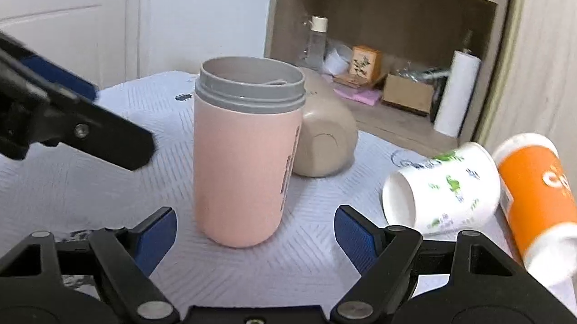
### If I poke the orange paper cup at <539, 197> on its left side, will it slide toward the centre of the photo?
no

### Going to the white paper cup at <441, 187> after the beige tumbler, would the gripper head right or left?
right

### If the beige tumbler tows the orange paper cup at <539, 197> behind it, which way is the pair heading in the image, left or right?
left

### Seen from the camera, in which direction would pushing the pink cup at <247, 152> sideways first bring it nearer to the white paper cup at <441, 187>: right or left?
right

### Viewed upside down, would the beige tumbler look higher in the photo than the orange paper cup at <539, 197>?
no

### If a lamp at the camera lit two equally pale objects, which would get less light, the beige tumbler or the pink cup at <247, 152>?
the beige tumbler

